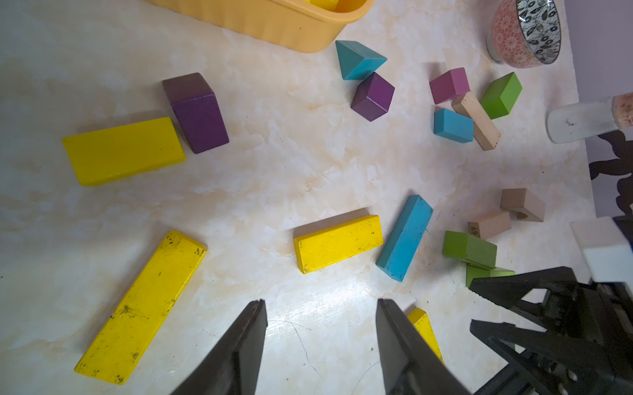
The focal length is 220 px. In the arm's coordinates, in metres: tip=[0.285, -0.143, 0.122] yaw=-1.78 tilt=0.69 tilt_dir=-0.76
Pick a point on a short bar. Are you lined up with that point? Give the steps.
Short bar: at (339, 244)
Spot straight below the gripper: (269, 262)
Offset right in the picture ≈ 0.063 m
Offset up in the picture ≈ 0.013 m
Picture right, in the arm's axes = (cos(yaw), sin(yaw)) = (cos(-1.78), sin(-1.78)) = (-0.208, -0.978)
Picture up, in the arm's axes = (-sin(yaw), cos(yaw)) = (0.978, -0.208)
Move = offset right × picture right + offset up × picture up = 0.063 × (-0.208, -0.978) + 0.013 × (0.978, -0.208) = (0.000, -0.064) m
New position = tip + move = (0.285, -0.143) + (0.000, -0.064) = (0.285, -0.207) m
Length of the move = √(0.000² + (-0.064)²) = 0.064 m
Lined up (within 0.02 m)? 0.064 ≥ 0.02, so no
